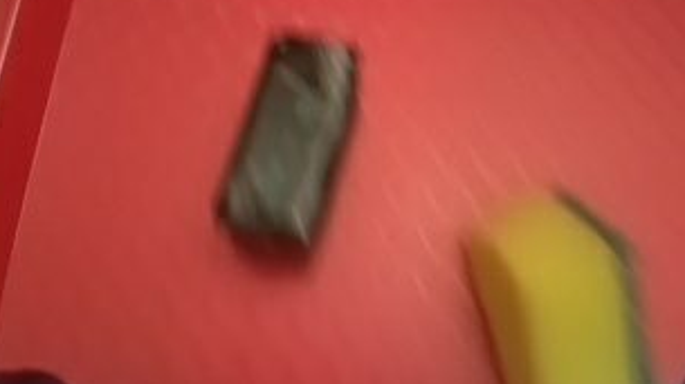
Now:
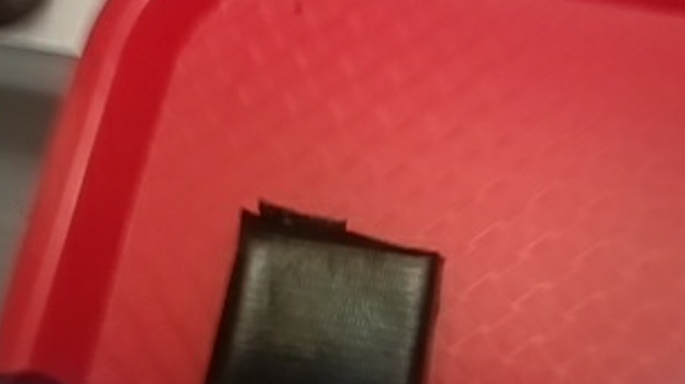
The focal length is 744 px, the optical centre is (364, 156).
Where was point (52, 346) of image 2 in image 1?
[0, 125]
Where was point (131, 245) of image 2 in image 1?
[65, 52]
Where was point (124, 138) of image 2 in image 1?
out of view
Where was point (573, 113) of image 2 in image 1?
out of view
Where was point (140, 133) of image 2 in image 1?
out of view
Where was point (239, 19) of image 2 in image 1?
out of view
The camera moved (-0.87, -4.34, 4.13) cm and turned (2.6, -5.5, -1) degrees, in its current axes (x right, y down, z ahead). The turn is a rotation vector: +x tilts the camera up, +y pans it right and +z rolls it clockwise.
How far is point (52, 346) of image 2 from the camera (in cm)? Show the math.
Same point in image 1: (0, 125)
Lens distortion: small
With the camera's turn undone = (0, 125) rotated by (-2.6, 5.5, 1) degrees = (85, 154)
Shift in y = 154 − 346 = -192 px
Pixels from centre = 154 − 156 = -2 px
Depth = (focal length × move down − pixels from centre × move ahead) / shift = (744 × (-4.34) − (-2) × 4.13) / (-192) = (-3228.96 − (-8.26)) / (-192) = -3220.7 / (-192) = 16.8 cm
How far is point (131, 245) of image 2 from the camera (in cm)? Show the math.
Same point in image 1: (65, 52)
Lens distortion: small
With the camera's turn undone = (65, 52) rotated by (-2.6, 5.5, 1) degrees = (148, 85)
Shift in y = 85 − 245 = -160 px
Pixels from centre = 85 − 156 = -71 px
Depth = (focal length × move down − pixels from centre × move ahead) / shift = (744 × (-4.34) − (-71) × 4.13) / (-160) = (-3228.96 − (-293.23)) / (-160) = -2935.73 / (-160) = 18.3 cm
